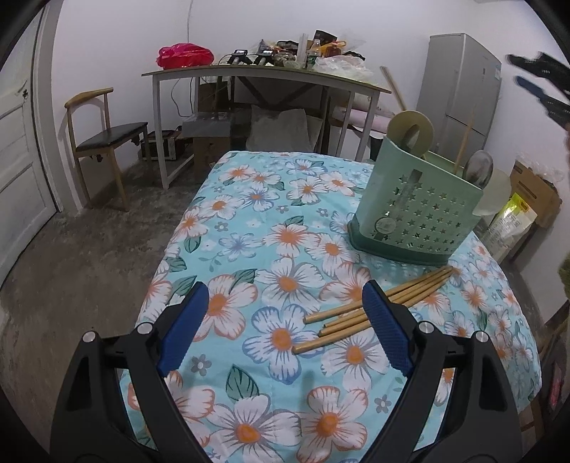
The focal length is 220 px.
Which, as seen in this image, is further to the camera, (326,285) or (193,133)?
(193,133)

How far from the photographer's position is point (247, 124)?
1.29 metres

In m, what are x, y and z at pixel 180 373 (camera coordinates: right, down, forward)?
(-0.083, 0.113, 0.133)

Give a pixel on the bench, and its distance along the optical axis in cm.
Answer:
(249, 228), 27.7 cm

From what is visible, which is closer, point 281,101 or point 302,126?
point 302,126

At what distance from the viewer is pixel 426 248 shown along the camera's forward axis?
25.6 cm

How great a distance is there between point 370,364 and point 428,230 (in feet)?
0.58

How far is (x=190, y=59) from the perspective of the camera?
0.72 m

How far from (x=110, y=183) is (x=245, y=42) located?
1.76m

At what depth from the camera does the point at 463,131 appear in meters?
1.34

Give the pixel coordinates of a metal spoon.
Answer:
(479,173)

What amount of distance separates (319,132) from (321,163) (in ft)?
4.24

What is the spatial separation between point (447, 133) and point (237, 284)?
6.938ft

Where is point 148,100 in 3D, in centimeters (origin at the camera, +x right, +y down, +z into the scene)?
(-113.7, -107.9, 130.8)

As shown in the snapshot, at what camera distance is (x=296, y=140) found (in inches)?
56.90

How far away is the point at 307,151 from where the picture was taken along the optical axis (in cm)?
151.5

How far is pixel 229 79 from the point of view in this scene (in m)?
1.61

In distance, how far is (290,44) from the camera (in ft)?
4.70
